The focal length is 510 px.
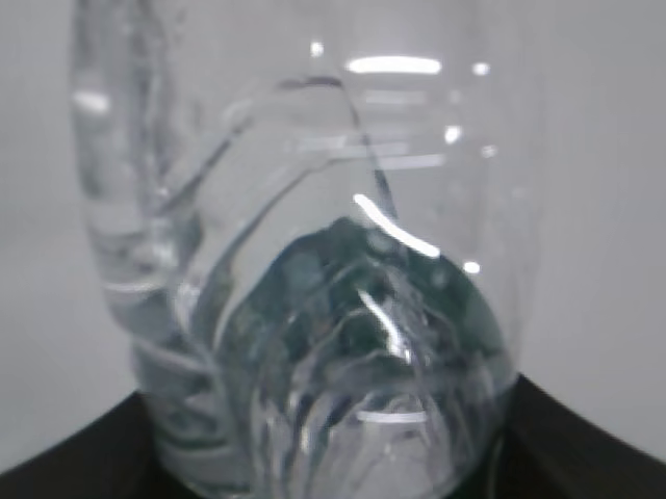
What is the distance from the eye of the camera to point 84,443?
7.2 cm

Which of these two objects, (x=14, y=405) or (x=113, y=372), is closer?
(x=14, y=405)

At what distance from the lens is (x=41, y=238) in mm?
239

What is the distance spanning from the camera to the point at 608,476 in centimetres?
6.2

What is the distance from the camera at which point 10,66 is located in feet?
0.78

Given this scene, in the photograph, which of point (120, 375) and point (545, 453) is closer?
point (545, 453)

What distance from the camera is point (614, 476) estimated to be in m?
0.06

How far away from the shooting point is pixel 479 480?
88 millimetres

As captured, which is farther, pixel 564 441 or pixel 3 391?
pixel 3 391

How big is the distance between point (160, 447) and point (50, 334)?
0.647 ft

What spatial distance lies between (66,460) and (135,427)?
0.034 feet

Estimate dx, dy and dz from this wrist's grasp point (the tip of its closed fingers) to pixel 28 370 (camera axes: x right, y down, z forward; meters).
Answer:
(-0.133, 0.036, 0.104)

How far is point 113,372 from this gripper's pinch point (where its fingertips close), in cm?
19.1

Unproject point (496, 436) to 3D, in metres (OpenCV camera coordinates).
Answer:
(0.025, 0.032, 0.079)

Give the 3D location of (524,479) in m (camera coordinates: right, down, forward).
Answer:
(0.025, 0.033, 0.067)

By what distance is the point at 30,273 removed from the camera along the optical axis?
232 mm

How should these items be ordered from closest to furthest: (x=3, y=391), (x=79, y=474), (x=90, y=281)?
1. (x=79, y=474)
2. (x=3, y=391)
3. (x=90, y=281)

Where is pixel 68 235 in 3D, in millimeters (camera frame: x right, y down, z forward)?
(-132, 2, 253)

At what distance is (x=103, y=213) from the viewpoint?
276mm

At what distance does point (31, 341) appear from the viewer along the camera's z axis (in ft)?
0.75

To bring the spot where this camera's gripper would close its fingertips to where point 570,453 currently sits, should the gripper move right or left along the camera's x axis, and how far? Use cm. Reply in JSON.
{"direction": "right", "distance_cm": 3.2}

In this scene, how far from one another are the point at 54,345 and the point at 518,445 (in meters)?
0.23

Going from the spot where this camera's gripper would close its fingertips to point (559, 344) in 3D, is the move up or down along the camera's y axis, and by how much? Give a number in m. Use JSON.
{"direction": "down", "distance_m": 0.056}

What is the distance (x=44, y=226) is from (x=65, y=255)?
17 mm

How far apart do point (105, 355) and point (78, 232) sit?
0.211ft

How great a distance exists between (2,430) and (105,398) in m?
0.05

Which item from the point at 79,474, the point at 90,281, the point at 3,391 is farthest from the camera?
the point at 90,281
